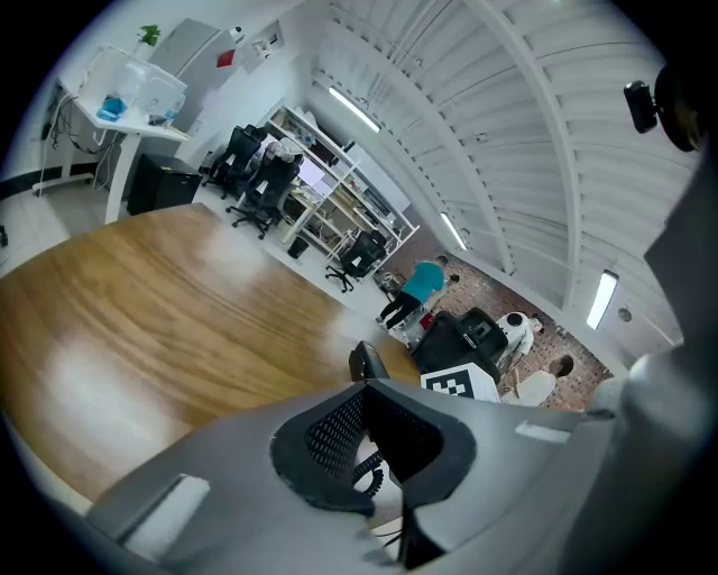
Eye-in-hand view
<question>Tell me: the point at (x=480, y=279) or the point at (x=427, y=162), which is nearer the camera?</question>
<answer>The point at (x=427, y=162).</answer>
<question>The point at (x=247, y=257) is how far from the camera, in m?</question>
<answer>0.37 m.</answer>
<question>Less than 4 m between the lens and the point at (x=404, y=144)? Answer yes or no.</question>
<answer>Yes.</answer>
